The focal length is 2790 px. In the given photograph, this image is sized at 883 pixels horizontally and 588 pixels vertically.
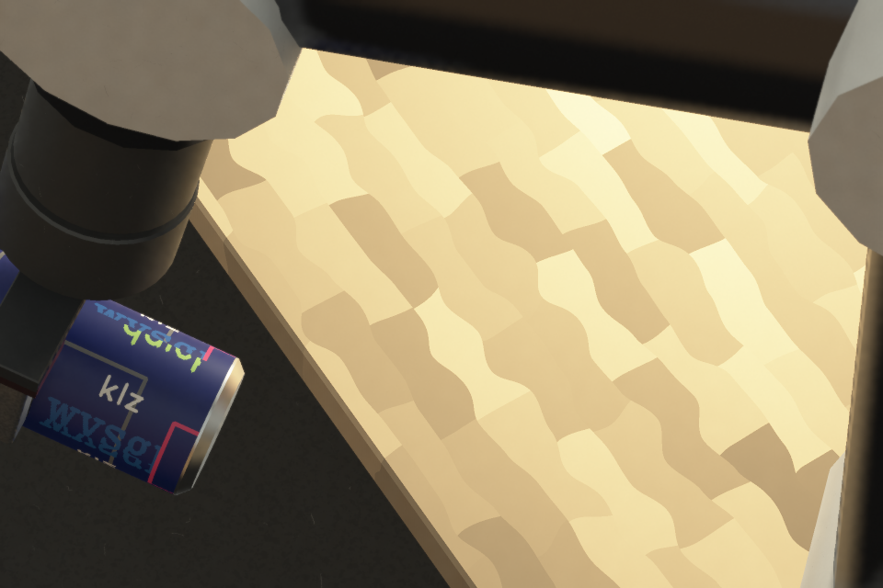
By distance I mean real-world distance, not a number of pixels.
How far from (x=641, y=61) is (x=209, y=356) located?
1.007ft

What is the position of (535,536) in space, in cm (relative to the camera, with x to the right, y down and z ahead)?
(4.0, 10.2, 116.8)

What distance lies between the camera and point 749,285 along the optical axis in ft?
4.045

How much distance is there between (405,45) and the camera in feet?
2.452

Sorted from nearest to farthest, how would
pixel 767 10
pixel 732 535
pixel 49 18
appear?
pixel 767 10, pixel 49 18, pixel 732 535

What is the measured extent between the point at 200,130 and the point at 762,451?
0.448 metres

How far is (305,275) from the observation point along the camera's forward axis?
1.235 meters

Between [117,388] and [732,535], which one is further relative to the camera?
[732,535]

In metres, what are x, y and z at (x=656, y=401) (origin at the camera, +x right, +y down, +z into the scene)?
(0.093, 0.047, 1.202)

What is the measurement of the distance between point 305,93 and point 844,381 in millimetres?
283

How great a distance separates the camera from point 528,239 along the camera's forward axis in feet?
4.087

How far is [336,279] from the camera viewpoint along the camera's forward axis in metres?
1.234

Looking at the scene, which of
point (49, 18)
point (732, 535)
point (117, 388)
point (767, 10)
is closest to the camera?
point (767, 10)

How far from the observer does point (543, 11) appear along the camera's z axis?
0.712 m

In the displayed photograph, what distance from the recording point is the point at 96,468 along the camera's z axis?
201.7 cm

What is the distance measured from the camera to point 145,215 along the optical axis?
0.876 m

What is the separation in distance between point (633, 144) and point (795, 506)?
7.71 inches

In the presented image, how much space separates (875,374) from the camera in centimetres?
79.3

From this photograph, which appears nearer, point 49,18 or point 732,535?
point 49,18

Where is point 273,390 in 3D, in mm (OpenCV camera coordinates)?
(-124, 71, 2052)

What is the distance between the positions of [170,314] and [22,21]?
51.33 inches

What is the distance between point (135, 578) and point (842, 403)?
0.876 metres

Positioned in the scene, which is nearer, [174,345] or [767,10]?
[767,10]
